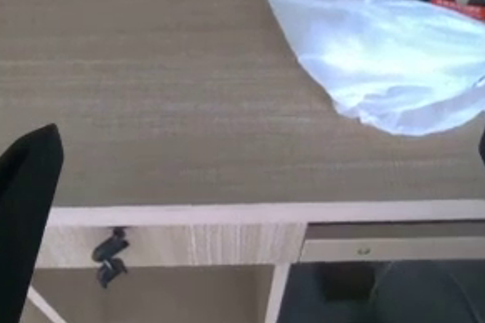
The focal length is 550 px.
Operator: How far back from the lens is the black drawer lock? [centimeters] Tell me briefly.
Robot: It's about 40.9 cm away.
